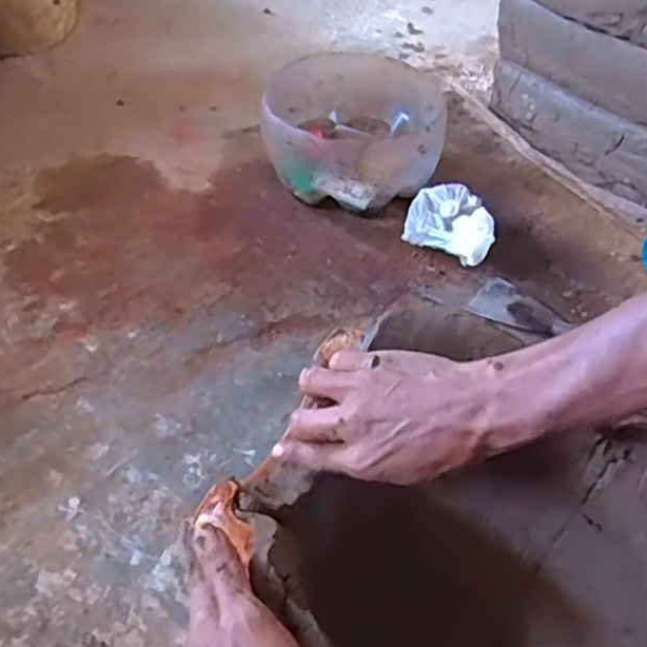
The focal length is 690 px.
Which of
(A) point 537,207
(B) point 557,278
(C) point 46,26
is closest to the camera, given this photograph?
(B) point 557,278

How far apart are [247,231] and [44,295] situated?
0.25 metres

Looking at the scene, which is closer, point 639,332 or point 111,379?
point 639,332

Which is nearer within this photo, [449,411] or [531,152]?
[449,411]

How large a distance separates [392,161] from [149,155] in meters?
0.37

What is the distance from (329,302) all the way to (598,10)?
0.49 metres

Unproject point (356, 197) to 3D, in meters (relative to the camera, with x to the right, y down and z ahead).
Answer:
(0.042, -0.160, 0.869)

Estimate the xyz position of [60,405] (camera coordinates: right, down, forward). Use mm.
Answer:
(-260, 80, 704)

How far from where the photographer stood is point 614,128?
895 millimetres

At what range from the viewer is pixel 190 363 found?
751 mm

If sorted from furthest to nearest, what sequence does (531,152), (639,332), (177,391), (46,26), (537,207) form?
(46,26) > (531,152) > (537,207) > (177,391) > (639,332)

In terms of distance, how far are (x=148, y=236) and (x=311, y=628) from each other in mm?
600

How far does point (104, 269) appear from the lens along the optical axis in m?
0.84

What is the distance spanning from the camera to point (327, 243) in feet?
2.88

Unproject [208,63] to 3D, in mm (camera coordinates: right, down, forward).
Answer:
(-209, -473, 1239)

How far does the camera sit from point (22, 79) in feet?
3.79

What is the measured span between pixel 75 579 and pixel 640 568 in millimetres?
442

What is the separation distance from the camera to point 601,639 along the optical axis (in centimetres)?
50.5

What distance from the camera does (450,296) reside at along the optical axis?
0.82m

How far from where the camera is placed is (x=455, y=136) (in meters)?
1.09

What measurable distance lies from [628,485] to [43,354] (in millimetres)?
583

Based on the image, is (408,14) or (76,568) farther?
(408,14)

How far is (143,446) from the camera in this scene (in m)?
0.68
